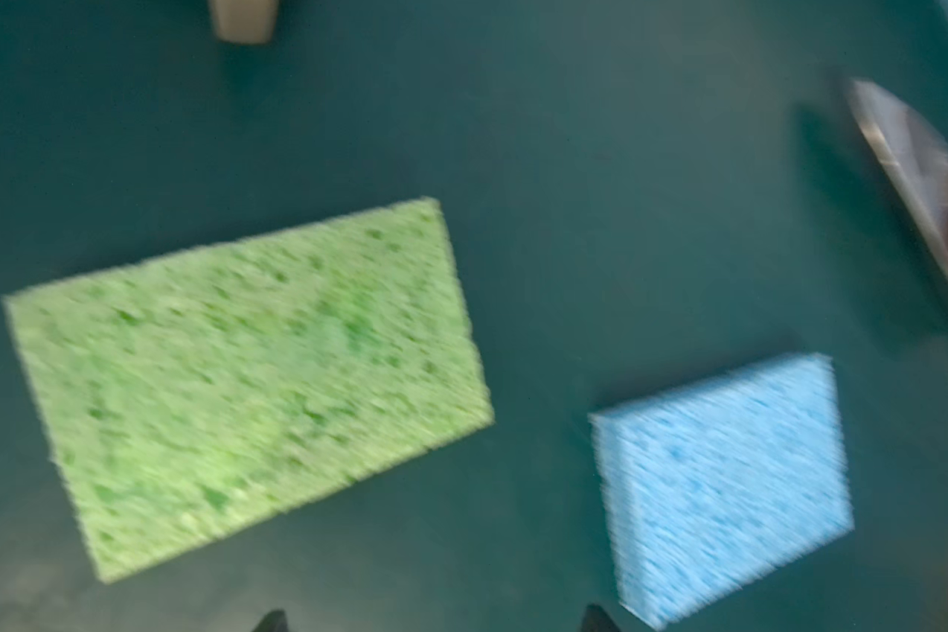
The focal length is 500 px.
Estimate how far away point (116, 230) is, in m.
0.14
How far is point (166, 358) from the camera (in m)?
0.13
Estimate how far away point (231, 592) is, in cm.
15.2
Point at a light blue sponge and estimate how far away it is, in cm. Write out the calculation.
Location: (724, 455)
Edge pixels: (696, 385), (755, 579)
Apparent size = sqrt((755 - 696)^2 + (579 - 385)^2) = 203 px
Physical size ≈ 8.1 cm
Distance from the camera = focal length * physical size / apparent size = 500 * 8.1 / 203 = 20.0 cm
